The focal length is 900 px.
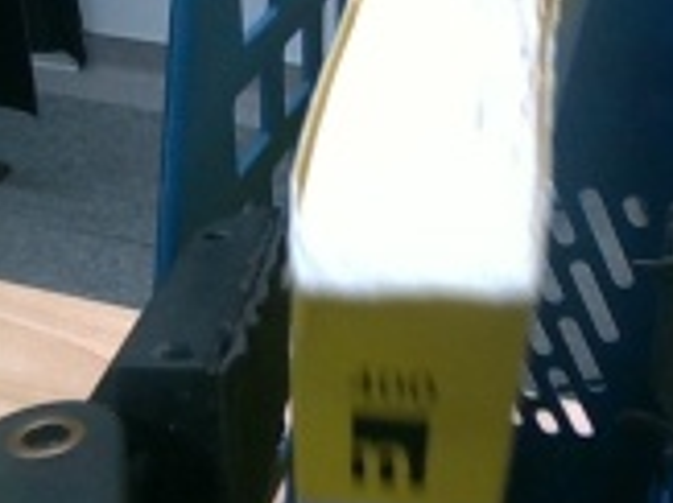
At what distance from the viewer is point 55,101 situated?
187.3 cm

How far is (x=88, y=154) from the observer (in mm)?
1711

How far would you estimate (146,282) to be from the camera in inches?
55.66

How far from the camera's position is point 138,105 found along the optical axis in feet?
6.12

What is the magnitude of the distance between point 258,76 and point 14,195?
1.57 meters

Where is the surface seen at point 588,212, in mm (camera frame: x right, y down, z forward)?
(61, -10, 214)

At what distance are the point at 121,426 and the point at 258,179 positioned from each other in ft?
0.23

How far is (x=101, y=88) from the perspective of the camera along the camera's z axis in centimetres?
191.3

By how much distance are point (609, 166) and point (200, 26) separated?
0.13 m

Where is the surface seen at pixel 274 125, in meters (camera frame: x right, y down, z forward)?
(-0.009, -0.019, 0.136)

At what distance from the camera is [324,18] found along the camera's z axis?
150 millimetres

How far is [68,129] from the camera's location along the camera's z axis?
178.3 centimetres

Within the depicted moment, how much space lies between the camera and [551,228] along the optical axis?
22.1 centimetres

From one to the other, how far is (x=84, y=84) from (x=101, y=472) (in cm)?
197.4

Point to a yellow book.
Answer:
(435, 146)
